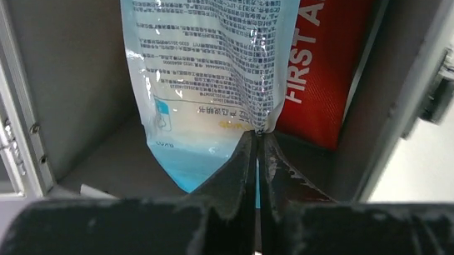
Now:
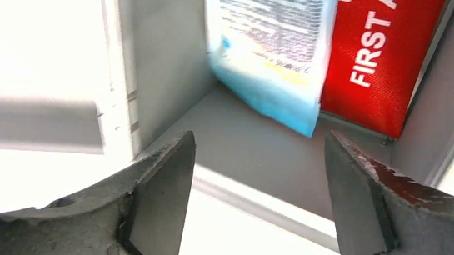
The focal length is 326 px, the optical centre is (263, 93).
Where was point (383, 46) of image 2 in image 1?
[311, 62]
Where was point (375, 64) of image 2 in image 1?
[305, 81]
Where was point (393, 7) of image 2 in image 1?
[317, 23]
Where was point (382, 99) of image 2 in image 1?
[316, 112]
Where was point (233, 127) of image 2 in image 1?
hidden
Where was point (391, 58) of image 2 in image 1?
[320, 73]
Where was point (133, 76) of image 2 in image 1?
[33, 106]
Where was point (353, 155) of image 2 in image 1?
on the gripper
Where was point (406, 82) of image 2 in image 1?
[337, 97]
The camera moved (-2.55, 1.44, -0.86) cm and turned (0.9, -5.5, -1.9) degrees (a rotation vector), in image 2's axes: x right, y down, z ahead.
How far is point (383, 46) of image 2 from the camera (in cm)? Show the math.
In image 1: (311, 62)
Lens distortion: small
Without the rotation = (311, 62) rotated by (-0.9, 5.5, 1.9) degrees = (344, 69)
Shift in x = 344 - 383 = -39 px
Pixels from centre = 344 - 263 = 81 px
Depth = (focal length * move right - pixels from centre * move ahead) / shift = (326 * (-2.55) - 81 * (-0.86)) / (-39) = (-831.3 - (-69.66)) / (-39) = -761.64 / (-39) = 19.5 cm
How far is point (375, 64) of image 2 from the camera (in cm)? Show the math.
In image 1: (305, 81)
Lens distortion: small
Without the rotation = (305, 81) rotated by (-0.9, 5.5, 1.9) degrees = (338, 88)
Shift in x = 338 - 375 = -37 px
Pixels from centre = 338 - 263 = 75 px
Depth = (focal length * move right - pixels from centre * move ahead) / shift = (326 * (-2.55) - 75 * (-0.86)) / (-37) = (-831.3 - (-64.5)) / (-37) = -766.8 / (-37) = 20.7 cm
